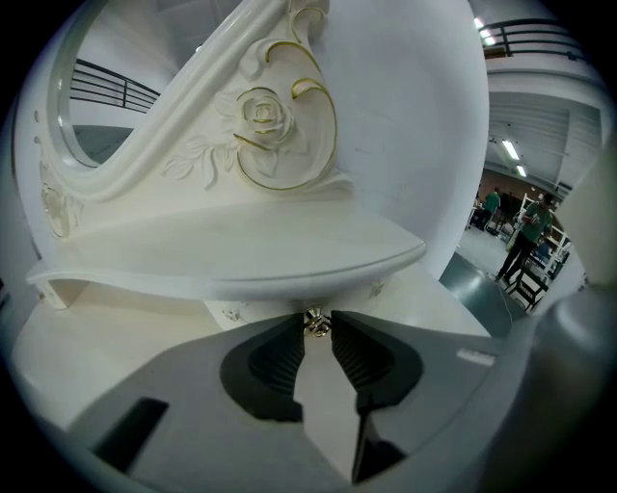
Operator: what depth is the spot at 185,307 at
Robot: 14.2 cm.
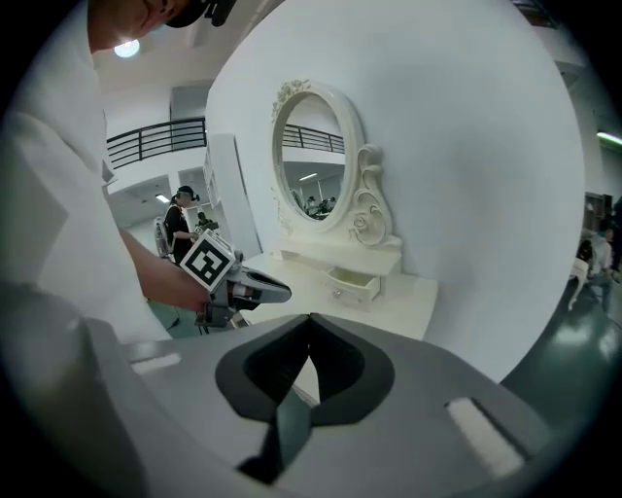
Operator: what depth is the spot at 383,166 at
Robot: 40.6 cm.
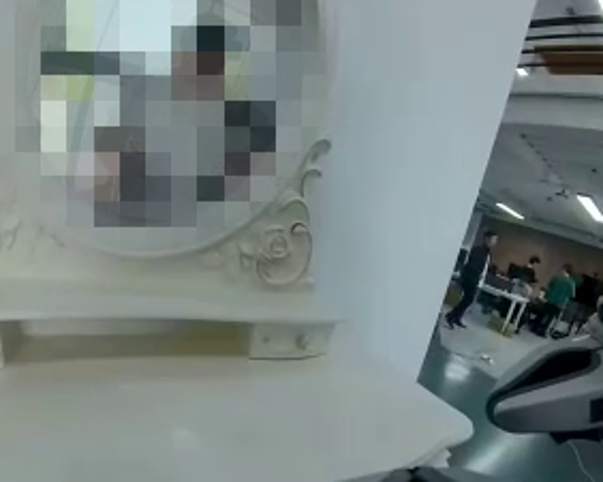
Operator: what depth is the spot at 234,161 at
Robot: 63.1 cm.
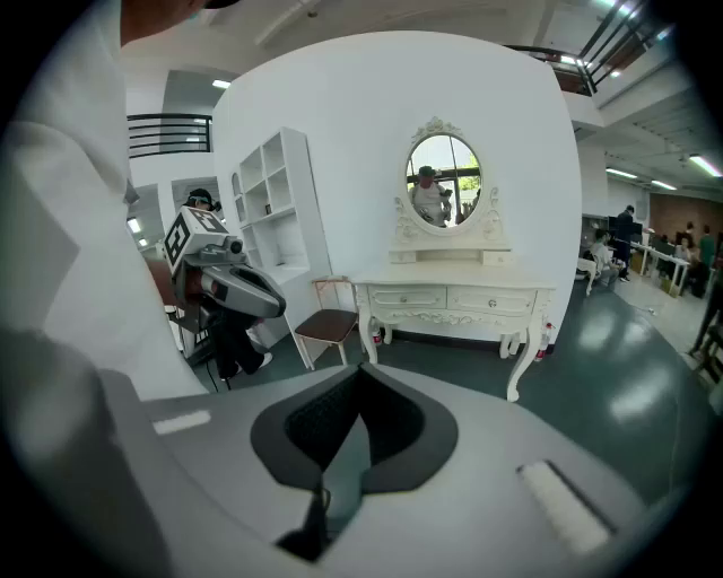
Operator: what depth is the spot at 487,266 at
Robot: 82.8 cm.
